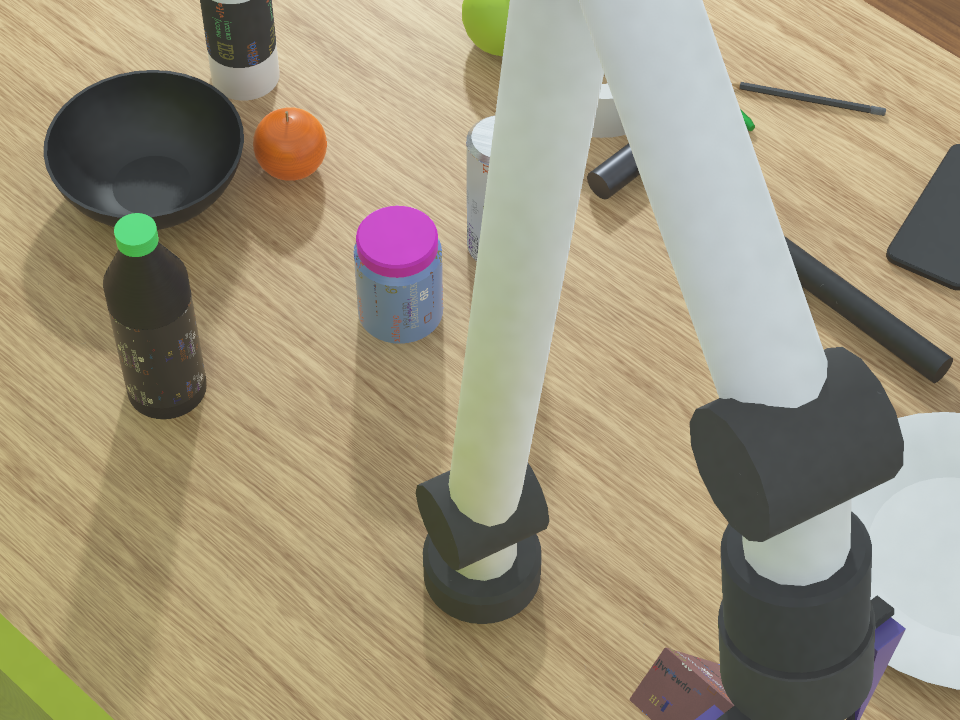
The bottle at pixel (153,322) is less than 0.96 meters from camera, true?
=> No.
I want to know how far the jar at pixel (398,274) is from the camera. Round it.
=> 1.6 meters.
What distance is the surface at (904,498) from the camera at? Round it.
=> 1.6 meters.
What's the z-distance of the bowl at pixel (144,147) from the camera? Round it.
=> 1.8 meters.
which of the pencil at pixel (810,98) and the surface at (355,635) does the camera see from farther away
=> The pencil at pixel (810,98).
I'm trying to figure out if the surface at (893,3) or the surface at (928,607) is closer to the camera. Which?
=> The surface at (928,607).
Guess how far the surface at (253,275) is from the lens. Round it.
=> 1.7 meters.
